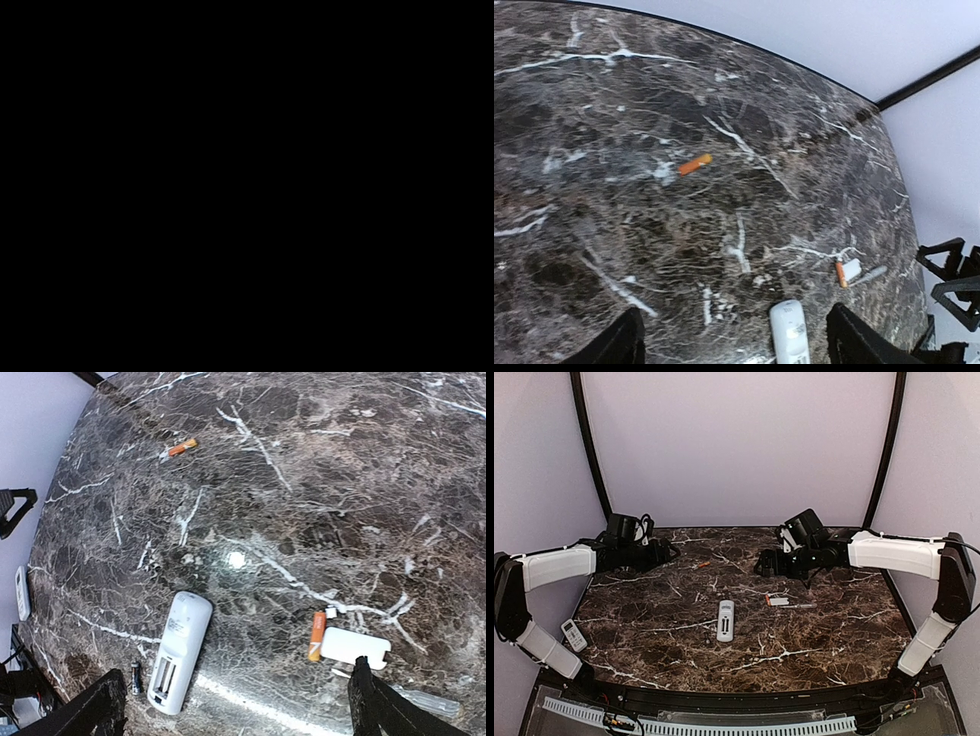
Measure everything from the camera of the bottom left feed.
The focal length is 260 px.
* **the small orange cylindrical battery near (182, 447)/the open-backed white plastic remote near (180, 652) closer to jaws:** the open-backed white plastic remote
